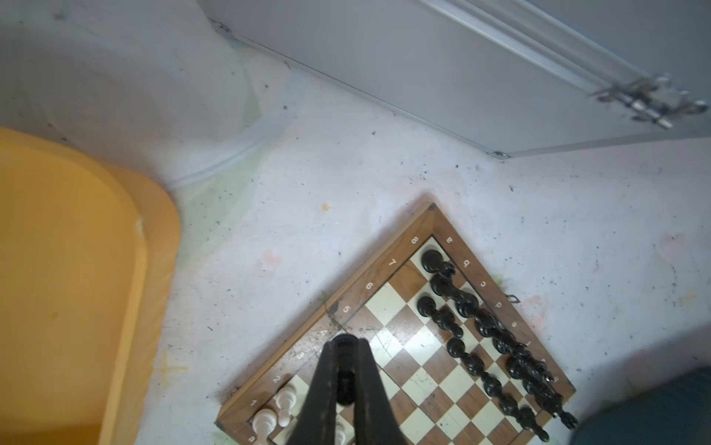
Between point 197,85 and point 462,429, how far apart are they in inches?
13.89

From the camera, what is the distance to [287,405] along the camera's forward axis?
0.636 ft

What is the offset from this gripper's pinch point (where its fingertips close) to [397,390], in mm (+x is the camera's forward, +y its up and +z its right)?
(122, -92, 44)

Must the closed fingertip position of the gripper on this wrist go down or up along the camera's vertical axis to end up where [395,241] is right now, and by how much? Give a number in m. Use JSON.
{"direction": "up", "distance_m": 0.030}

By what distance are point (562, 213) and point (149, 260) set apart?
1.088 ft

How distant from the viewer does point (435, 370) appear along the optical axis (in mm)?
220

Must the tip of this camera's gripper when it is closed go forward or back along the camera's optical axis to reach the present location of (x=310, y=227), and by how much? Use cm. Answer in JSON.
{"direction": "forward", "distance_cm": 11.1}

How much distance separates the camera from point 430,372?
22.0cm

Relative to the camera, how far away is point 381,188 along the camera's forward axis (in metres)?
0.21

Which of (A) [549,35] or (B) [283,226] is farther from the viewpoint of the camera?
(B) [283,226]

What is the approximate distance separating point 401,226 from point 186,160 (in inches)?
6.93

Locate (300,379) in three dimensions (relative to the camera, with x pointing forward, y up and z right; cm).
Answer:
(20.1, -12.4, -3.8)

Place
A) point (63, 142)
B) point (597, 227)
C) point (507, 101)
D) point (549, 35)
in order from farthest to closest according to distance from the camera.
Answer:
point (597, 227) → point (63, 142) → point (507, 101) → point (549, 35)

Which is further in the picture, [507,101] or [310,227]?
[310,227]

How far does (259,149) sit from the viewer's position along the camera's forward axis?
0.19 metres

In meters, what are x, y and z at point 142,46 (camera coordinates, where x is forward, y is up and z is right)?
(0.175, 0.110, -0.143)

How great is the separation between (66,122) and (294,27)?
0.569ft

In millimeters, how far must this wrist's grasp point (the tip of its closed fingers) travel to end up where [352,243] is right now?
121

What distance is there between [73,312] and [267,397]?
15.4 cm

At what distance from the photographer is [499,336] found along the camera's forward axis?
0.712ft

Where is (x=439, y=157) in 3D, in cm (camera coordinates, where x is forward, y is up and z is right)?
(21.5, 4.6, 8.0)

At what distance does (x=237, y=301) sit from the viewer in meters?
0.20

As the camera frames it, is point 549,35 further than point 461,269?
No

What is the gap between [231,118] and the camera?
0.618ft

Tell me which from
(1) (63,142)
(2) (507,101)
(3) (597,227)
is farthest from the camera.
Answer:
(3) (597,227)

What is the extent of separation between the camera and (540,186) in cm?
23.4

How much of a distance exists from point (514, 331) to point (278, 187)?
24.3 centimetres
